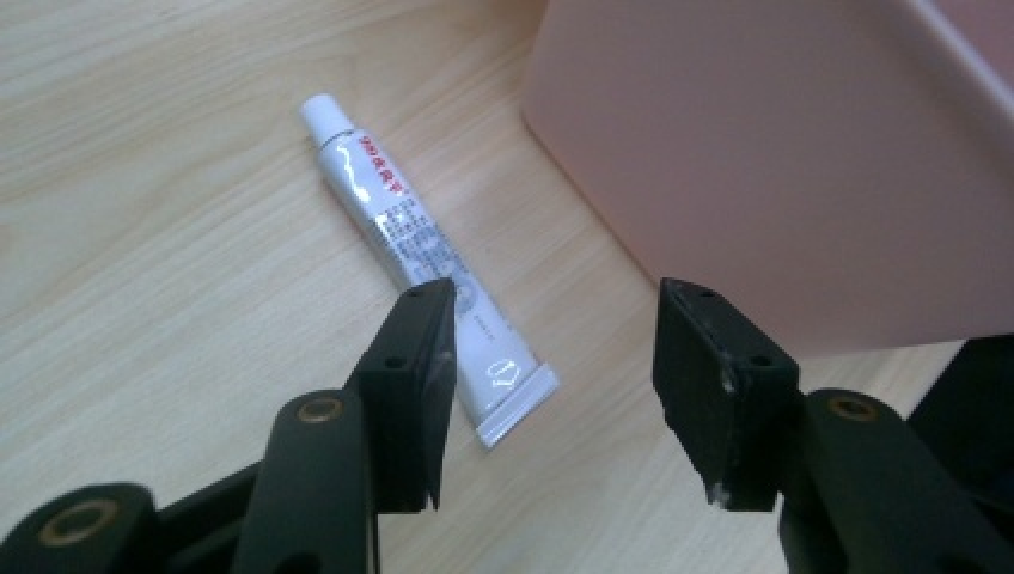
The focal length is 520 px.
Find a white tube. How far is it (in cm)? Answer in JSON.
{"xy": [505, 383], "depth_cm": 17.2}
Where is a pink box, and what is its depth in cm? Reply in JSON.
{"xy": [776, 135], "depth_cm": 12.0}
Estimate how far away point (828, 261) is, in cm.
13.1
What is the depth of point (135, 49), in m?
0.181
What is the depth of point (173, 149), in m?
0.176
